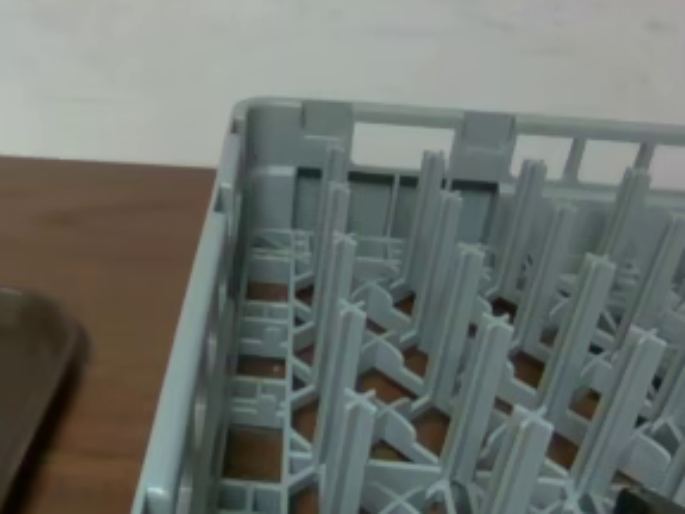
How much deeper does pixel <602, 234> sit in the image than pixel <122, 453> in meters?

0.148 m

